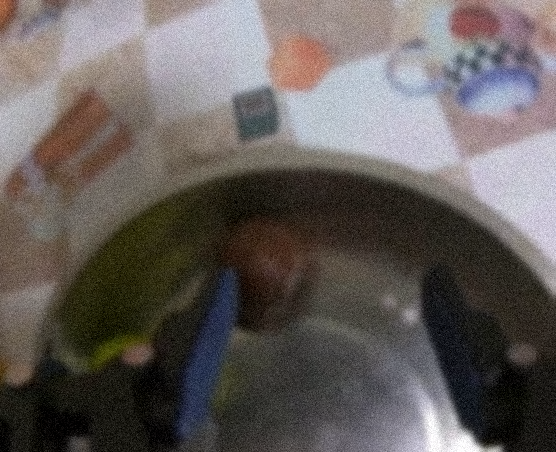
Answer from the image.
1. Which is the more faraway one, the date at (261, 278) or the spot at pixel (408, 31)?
The spot at pixel (408, 31) sits farther back.
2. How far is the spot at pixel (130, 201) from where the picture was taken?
Approximately 19.9 cm.
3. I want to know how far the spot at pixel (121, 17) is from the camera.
It's 22.2 cm away.
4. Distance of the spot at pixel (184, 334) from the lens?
The camera is 9.1 cm from the spot at pixel (184, 334).
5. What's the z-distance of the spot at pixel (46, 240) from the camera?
It's roughly 20.9 cm from the lens.
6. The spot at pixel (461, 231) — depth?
That's 13.5 cm.
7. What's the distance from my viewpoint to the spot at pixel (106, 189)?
Its depth is about 20.3 cm.
